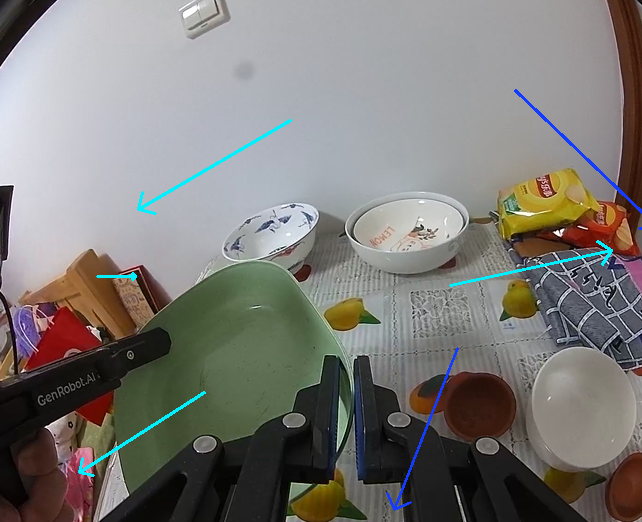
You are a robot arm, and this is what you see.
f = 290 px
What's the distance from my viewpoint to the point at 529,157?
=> around 0.415 m
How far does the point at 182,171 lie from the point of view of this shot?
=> around 0.570 m
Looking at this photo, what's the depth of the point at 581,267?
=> around 0.271 m
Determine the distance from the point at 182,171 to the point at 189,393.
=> around 0.556 m
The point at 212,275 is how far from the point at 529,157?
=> around 0.564 m
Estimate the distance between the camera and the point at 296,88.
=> around 0.443 m
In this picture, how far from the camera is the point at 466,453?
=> around 0.055 m
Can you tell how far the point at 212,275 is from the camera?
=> around 0.174 m
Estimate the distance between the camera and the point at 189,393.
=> around 0.151 m
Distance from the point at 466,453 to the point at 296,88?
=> around 0.534 m
